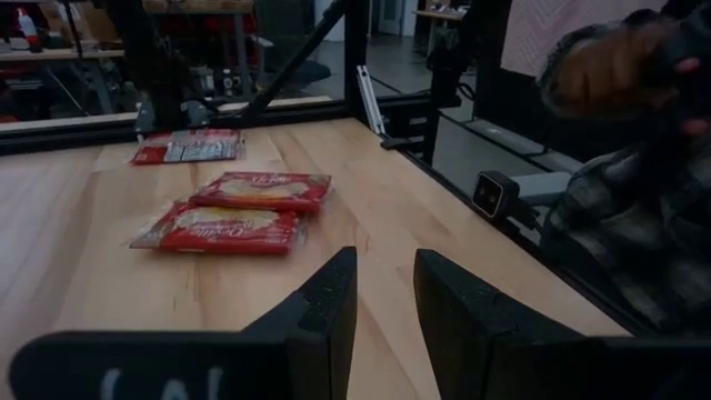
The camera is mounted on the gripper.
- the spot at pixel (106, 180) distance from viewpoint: 20.3 in
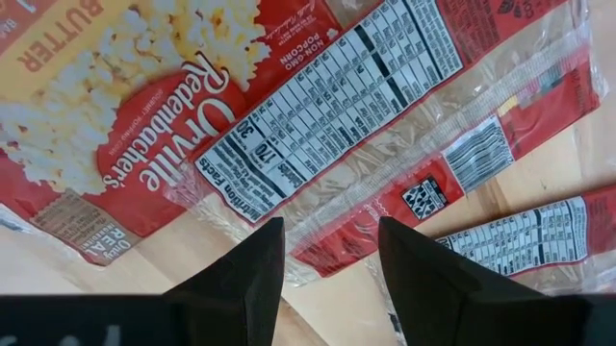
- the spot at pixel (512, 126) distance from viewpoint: 5.6 in
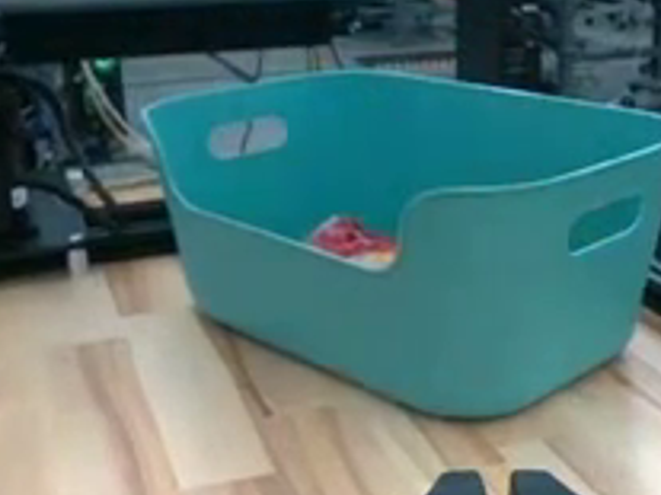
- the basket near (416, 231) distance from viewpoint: 17.8 in
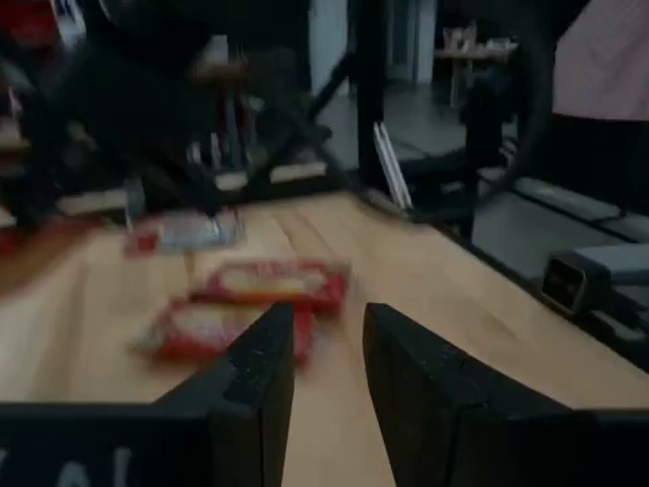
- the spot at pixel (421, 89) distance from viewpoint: 213.3 in
